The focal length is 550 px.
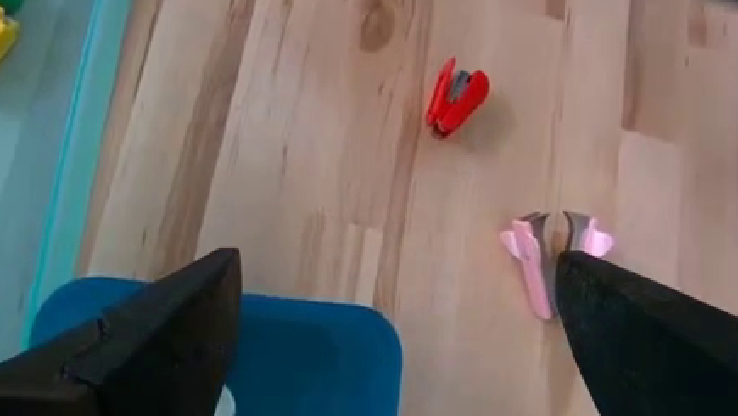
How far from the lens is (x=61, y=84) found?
0.253 meters

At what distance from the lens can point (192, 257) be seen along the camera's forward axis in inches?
10.14

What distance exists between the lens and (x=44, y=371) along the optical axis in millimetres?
60

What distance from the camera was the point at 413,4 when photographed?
308 millimetres

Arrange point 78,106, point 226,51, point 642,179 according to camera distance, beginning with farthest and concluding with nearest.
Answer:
1. point 642,179
2. point 226,51
3. point 78,106

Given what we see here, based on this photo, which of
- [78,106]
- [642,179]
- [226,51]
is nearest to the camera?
[78,106]

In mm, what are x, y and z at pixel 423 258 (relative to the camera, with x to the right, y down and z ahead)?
(28, 26, 288)

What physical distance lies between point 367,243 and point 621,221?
153 mm

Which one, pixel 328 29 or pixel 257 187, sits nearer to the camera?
pixel 257 187

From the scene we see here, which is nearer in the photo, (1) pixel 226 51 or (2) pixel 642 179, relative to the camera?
(1) pixel 226 51

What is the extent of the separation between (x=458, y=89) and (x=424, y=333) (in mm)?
128

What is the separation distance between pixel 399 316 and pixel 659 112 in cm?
20.8

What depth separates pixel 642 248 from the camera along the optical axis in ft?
1.059

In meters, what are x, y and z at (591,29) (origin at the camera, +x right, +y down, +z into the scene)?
(0.136, -0.110, 0.338)

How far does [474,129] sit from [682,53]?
0.160 meters

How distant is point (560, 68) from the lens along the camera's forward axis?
327 millimetres

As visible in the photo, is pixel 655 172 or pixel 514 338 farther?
pixel 655 172

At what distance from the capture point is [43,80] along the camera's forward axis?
25.1 centimetres

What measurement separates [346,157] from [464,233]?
74 millimetres

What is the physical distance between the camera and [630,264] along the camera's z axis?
319 mm

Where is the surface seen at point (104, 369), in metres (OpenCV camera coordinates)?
(-0.030, 0.018, 0.061)

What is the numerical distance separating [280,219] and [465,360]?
0.119 metres

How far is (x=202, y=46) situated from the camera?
274 millimetres
